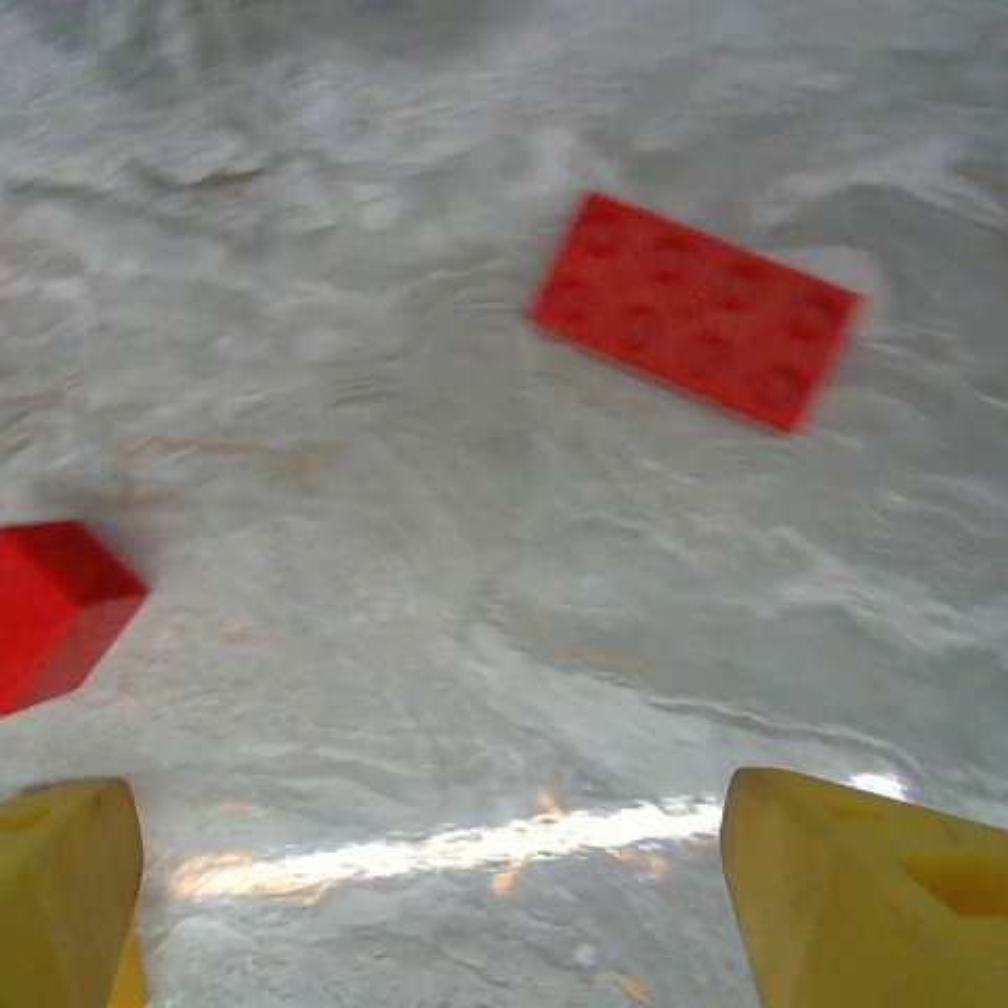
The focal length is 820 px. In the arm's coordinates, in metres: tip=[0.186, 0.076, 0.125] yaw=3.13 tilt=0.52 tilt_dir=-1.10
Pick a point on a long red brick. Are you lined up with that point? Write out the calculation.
Long red brick: pixel (694, 309)
Going straight down, the gripper lands at: (545, 652)
Gap right in the picture ≈ 0.035 m
Gap up in the picture ≈ 0.078 m
Picture right, in the arm's axes = (cos(yaw), sin(yaw)) = (cos(3.13), sin(3.13)) = (-1.000, 0.012)
Picture up, in the arm's axes = (-sin(yaw), cos(yaw)) = (-0.012, -1.000)
Move = gap right × picture right + gap up × picture up = 0.035 × (-1.000, 0.012) + 0.078 × (-0.012, -1.000) = (-0.036, -0.078) m
Target = tip + move = (0.186, 0.076) + (-0.036, -0.078) = (0.150, -0.002) m
Distance to move = √((-0.036)² + (-0.078)²) = 0.086 m
Lined up (within 0.02 m)? 0.086 ≥ 0.02, so no
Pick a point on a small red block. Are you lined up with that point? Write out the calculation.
Small red block: pixel (32, 614)
Going straight down, the gripper lands at: (545, 652)
Gap right in the picture ≈ -0.121 m
Gap up in the picture ≈ 0.012 m
Picture right, in the arm's axes = (cos(yaw), sin(yaw)) = (cos(3.13), sin(3.13)) = (-1.000, 0.012)
Picture up, in the arm's axes = (-sin(yaw), cos(yaw)) = (-0.012, -1.000)
Move = gap right × picture right + gap up × picture up = -0.121 × (-1.000, 0.012) + 0.012 × (-0.012, -1.000) = (0.121, -0.013) m
Target = tip + move = (0.186, 0.076) + (0.121, -0.013) = (0.307, 0.063) m
Distance to move = √(0.121² + (-0.013)²) = 0.122 m
Lined up (within 0.02 m)? 0.122 ≥ 0.02, so no
